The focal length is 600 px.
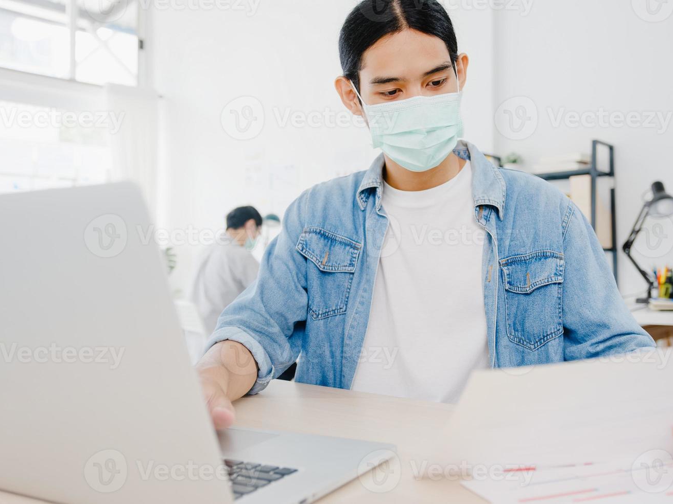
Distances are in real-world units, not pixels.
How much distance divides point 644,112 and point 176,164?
13.2 feet

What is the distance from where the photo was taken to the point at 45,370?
546 millimetres

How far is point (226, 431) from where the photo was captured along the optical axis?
0.79 meters

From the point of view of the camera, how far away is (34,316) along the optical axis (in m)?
0.54

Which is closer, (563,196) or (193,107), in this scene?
(563,196)

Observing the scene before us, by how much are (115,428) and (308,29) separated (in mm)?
4589

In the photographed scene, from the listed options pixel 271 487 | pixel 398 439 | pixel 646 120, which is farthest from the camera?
pixel 646 120

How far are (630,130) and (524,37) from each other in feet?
2.99

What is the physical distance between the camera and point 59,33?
17.1 feet

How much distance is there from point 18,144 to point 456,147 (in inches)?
182

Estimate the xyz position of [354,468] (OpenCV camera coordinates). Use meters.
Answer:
(0.02, 0.23, 0.63)

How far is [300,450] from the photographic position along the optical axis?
0.69 metres

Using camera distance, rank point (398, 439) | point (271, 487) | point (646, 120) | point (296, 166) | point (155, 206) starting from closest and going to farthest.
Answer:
1. point (271, 487)
2. point (398, 439)
3. point (646, 120)
4. point (296, 166)
5. point (155, 206)

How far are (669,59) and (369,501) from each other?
3.52 m

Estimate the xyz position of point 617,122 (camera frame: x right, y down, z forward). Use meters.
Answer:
(1.64, -0.76, 3.44)

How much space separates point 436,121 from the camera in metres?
1.31

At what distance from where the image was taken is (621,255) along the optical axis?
3.47m

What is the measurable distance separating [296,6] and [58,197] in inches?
184

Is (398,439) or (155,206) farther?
(155,206)

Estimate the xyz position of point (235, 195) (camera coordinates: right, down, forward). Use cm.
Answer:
(-89, -50, 527)

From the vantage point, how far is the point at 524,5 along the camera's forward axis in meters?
3.77

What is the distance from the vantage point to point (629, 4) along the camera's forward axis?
134 inches

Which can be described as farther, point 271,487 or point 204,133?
point 204,133
